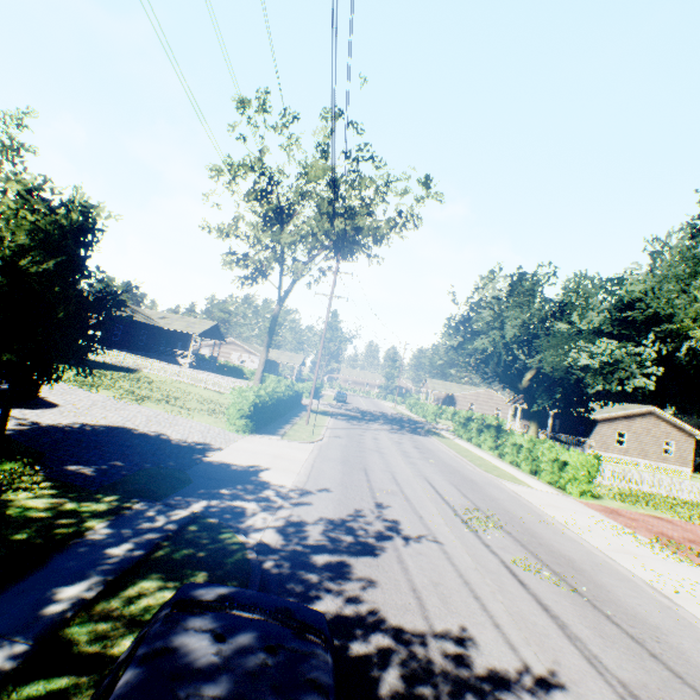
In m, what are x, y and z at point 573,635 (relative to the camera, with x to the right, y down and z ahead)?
(3.88, 4.97, 6.77)

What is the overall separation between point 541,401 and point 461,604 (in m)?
20.5

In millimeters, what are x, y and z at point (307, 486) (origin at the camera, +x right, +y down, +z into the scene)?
(-1386, 4397, 12235)

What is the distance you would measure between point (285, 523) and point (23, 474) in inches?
233

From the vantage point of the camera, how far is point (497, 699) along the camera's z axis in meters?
4.96

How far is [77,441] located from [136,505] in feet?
15.6

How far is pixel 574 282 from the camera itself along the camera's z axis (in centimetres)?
2905

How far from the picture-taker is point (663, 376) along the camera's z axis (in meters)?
57.1

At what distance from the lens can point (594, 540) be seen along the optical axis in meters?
12.5

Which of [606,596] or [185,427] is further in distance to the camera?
[185,427]

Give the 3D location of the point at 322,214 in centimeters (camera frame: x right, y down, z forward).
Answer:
(-200, -973, 2724)

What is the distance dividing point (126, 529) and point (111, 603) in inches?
89.0

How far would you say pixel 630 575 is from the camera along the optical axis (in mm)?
10000

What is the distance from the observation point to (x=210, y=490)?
10134 mm

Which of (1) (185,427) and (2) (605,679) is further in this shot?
(1) (185,427)

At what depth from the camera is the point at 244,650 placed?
267 cm

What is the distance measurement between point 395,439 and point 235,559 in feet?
71.1

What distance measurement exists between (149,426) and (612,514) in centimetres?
2012

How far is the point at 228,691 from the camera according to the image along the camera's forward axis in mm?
2319

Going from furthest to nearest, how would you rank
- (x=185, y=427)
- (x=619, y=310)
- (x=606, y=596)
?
(x=619, y=310) > (x=185, y=427) > (x=606, y=596)

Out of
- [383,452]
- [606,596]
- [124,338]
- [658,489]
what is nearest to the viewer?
[606,596]

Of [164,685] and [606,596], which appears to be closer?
[164,685]

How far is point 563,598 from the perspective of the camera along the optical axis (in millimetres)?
8068
